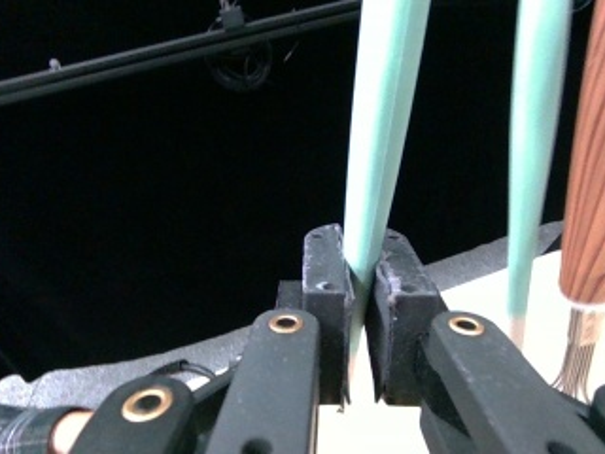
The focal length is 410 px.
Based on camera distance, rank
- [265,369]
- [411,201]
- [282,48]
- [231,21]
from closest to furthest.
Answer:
[265,369], [231,21], [282,48], [411,201]

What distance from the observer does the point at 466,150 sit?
117.1 centimetres

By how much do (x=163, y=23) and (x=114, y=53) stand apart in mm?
122

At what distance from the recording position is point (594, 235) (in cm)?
11.0

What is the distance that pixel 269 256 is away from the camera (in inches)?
47.83

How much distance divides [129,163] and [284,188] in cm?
39.1

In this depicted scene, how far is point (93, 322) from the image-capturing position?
1.212 m

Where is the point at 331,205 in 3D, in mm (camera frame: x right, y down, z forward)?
(84, -62, 1172)

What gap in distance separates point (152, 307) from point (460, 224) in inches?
38.76

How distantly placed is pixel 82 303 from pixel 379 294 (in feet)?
4.198

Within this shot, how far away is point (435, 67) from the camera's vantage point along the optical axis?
1.026m

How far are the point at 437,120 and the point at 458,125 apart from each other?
0.071m

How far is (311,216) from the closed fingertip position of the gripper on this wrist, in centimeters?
106.6

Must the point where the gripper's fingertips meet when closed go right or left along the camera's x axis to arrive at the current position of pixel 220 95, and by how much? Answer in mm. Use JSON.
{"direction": "left", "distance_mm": 203}

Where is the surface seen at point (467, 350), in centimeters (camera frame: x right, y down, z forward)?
(2.6, 2.0, 6.4)

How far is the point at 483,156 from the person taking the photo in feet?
3.920

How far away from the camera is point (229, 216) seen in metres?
1.126

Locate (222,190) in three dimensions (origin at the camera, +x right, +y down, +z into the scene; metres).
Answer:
(-0.210, -0.097, 1.085)

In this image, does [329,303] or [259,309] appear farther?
[259,309]

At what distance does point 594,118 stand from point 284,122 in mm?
969

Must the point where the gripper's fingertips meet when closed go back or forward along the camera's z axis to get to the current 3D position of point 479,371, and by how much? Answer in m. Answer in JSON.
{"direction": "back", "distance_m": 0.053}

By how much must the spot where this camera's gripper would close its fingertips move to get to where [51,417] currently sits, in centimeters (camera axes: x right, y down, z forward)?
(-24.5, 17.1, 27.4)

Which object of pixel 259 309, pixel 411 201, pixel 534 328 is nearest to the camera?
pixel 534 328

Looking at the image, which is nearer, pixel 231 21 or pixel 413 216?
pixel 231 21

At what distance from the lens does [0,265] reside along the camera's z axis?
107.5cm

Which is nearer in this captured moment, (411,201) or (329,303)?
(329,303)

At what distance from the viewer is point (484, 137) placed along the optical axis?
1.165 metres
